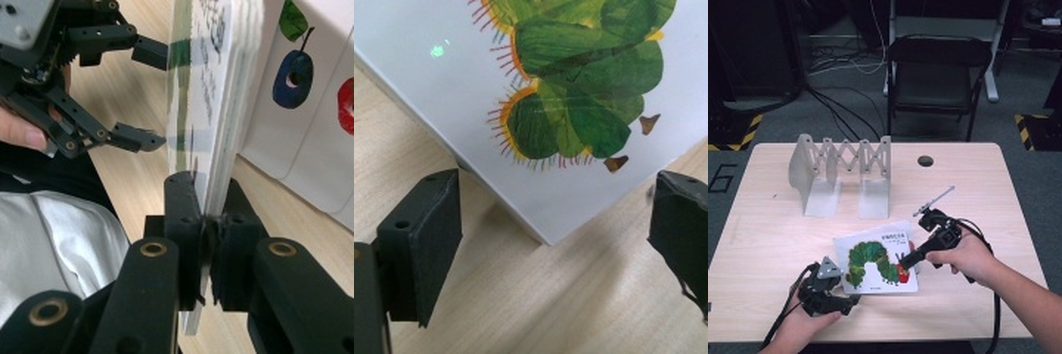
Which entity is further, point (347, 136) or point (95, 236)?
point (95, 236)

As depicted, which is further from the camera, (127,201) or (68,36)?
(127,201)

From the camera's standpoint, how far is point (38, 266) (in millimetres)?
288

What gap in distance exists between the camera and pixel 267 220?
0.209 meters

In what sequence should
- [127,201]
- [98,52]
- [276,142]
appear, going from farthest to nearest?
[127,201] > [98,52] > [276,142]

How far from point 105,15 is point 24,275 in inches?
8.84

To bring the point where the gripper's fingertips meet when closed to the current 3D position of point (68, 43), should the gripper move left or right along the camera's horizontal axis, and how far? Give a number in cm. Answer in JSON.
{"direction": "left", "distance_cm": 8.3}

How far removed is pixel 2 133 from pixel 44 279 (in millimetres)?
138

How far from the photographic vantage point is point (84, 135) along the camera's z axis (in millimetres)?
201

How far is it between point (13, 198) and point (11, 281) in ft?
0.377

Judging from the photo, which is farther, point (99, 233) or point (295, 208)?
point (99, 233)

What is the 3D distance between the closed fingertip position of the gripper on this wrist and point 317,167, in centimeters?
11.8

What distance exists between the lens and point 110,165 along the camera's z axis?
290mm

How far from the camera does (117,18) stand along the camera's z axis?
0.243 metres

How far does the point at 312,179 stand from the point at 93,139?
0.451ft

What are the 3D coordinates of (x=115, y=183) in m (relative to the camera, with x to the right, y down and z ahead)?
(-0.054, 0.006, 0.283)

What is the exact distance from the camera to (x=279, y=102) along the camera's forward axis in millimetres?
216

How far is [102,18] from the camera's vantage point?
0.772 ft

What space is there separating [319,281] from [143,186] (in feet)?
0.698

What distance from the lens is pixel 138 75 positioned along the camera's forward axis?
29.0 cm

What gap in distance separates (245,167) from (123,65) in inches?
6.31

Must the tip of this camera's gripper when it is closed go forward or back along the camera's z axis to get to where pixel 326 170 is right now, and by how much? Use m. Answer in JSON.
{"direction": "forward", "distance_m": 0.082}

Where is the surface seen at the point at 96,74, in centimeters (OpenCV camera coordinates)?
(-8.1, -10.3, 32.0)

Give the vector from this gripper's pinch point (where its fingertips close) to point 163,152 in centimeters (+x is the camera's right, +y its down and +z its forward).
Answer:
(-1.7, -2.8, 14.9)

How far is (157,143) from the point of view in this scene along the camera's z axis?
0.707ft

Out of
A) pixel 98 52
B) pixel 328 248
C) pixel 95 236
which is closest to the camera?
pixel 328 248

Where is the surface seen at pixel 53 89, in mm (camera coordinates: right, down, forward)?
(-81, -58, 209)
